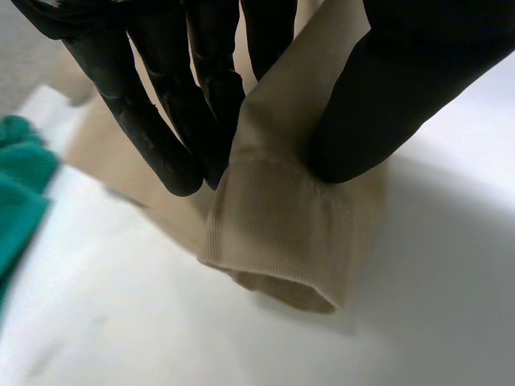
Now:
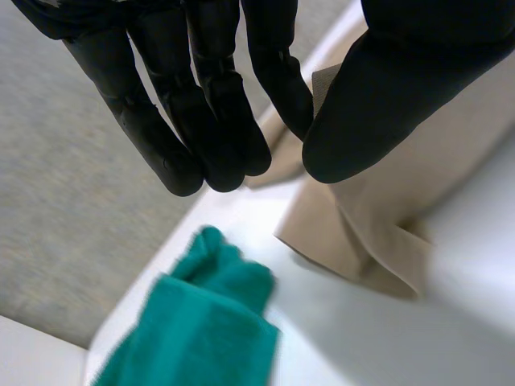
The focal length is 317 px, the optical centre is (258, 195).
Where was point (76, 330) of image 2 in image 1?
out of view
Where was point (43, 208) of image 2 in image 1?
out of view
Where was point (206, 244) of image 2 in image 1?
[7, 131]
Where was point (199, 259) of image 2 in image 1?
out of view
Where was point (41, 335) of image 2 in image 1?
out of view
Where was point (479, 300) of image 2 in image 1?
hidden
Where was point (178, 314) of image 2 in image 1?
out of view
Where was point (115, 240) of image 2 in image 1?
out of view
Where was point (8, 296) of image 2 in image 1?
out of view
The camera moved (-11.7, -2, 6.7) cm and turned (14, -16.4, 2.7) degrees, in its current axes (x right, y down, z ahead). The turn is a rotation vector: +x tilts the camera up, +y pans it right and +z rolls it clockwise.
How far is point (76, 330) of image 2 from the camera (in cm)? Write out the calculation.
Match in image 1: out of view, so can't triangulate
Depth ≈ 60.2 cm
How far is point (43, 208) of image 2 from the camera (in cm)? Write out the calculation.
Match in image 1: out of view, so can't triangulate
Depth ≈ 54.3 cm
